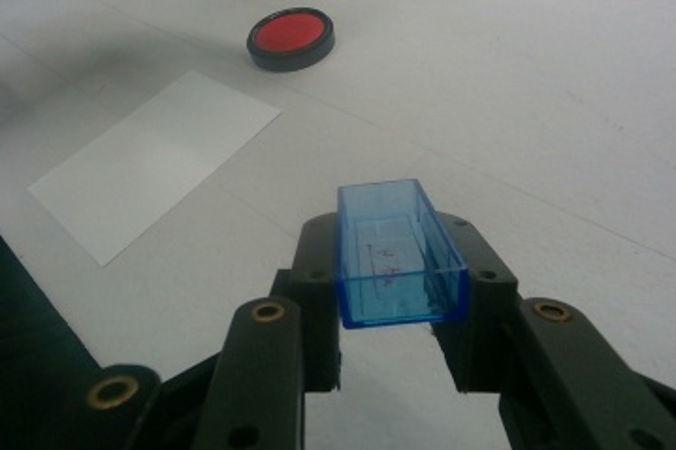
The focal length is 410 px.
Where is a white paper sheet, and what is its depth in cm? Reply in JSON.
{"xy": [119, 183], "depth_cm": 26.4}
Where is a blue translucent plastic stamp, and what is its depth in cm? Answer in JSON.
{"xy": [402, 266], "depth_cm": 8.4}
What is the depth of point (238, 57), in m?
0.329
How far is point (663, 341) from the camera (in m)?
0.163
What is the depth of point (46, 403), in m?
0.186
